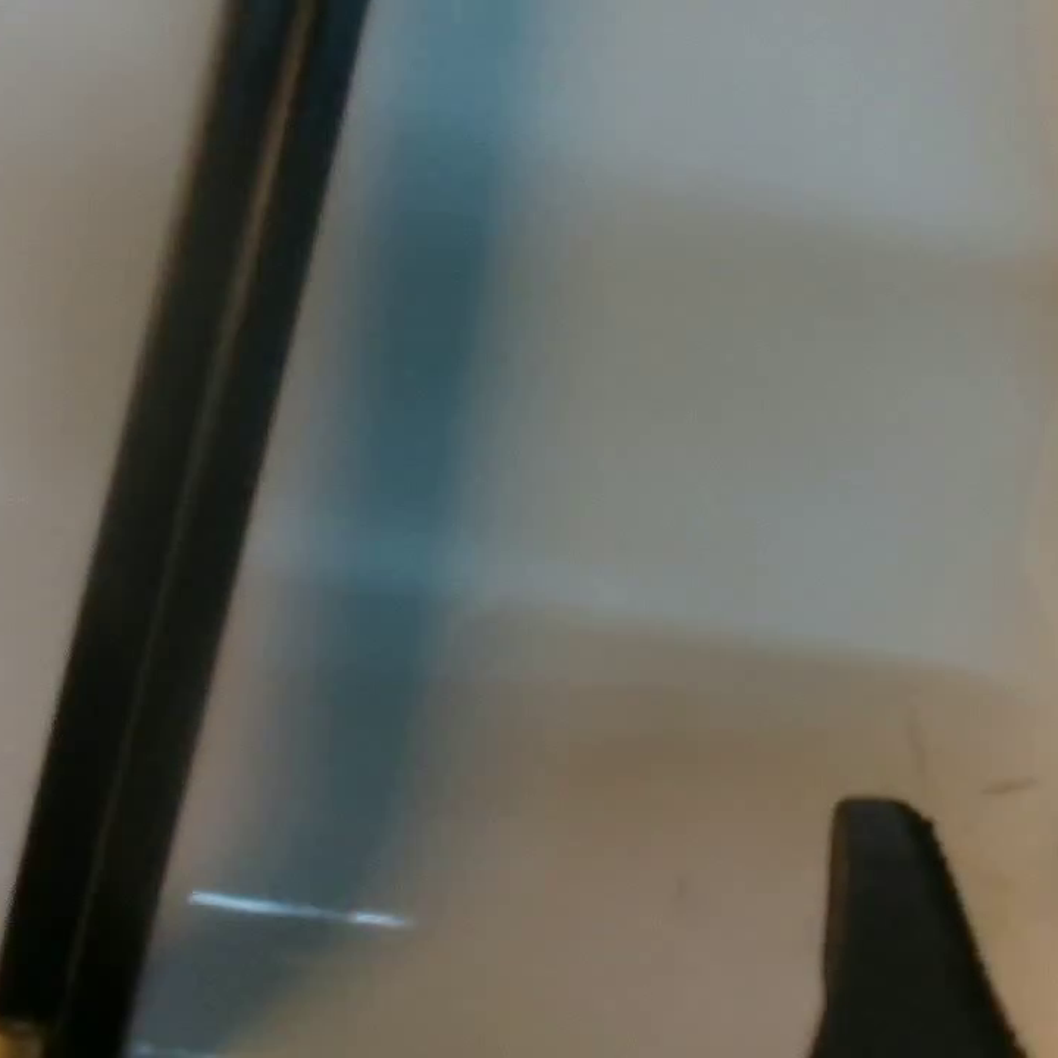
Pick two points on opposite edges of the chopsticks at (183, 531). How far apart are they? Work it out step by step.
Real size ≈ 1.4 cm
Opposite edges: (104, 512), (241, 545)
Size in the image = √((241 − 104)² + (545 − 512)²) = 141 px
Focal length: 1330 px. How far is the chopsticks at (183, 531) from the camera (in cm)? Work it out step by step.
Depth = focal length × real size ÷ size in the image = 1330 × 1.4 ÷ 141 = 13.2 cm
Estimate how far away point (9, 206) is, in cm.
12.5
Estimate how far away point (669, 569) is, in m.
0.141
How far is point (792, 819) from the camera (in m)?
0.152
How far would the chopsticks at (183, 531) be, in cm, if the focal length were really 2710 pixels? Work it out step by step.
Depth = focal length × real size ÷ size in the image = 2710 × 1.4 ÷ 141 = 26.9 cm
